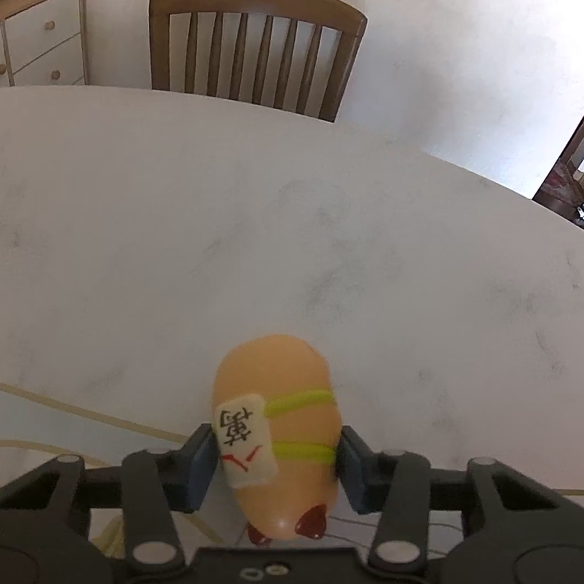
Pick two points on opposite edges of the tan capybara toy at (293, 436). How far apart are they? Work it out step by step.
Actual span ≈ 3.8 cm
Opposite edges: (220, 455), (340, 425)
Span in the image = √((340 - 220)² + (455 - 425)²) = 124 px
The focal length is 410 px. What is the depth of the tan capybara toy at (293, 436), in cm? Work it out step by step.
Depth = focal length · actual span / span in the image = 410 · 3.8 / 124 = 12.6 cm
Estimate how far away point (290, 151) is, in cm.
30.1
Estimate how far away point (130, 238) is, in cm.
23.0
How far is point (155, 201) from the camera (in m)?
0.250
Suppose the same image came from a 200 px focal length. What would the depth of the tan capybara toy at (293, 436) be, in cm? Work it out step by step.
Depth = focal length · actual span / span in the image = 200 · 3.8 / 124 = 6.1 cm
